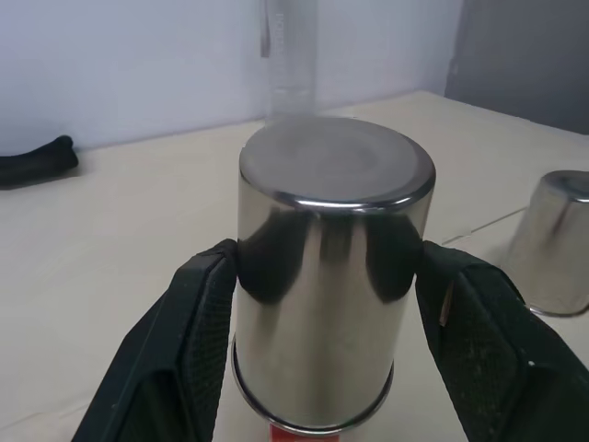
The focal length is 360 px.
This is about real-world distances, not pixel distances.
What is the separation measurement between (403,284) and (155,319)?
0.06m

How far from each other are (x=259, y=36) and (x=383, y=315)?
1.683ft

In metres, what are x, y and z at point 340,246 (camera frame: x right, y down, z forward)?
(0.010, 0.005, 0.079)

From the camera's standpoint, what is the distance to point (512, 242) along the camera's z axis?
9.69 inches

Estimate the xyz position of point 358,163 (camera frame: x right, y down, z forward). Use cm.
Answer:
(1.6, -1.5, 9.4)

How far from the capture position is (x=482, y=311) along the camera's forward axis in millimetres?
65

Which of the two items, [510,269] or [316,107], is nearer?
[510,269]

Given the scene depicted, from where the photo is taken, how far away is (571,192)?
0.682ft

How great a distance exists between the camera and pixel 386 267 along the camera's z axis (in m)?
0.08

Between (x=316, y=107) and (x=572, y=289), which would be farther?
(x=316, y=107)

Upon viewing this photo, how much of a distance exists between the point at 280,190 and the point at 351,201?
1.6 cm

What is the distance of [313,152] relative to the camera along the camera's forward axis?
99 mm

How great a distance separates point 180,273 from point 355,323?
4.3 centimetres

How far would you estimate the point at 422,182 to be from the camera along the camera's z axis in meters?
0.09

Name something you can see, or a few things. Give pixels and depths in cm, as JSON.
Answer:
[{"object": "cup", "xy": [327, 277], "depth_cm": 8.2}]

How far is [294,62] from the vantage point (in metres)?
0.55

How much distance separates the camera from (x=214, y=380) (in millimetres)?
75
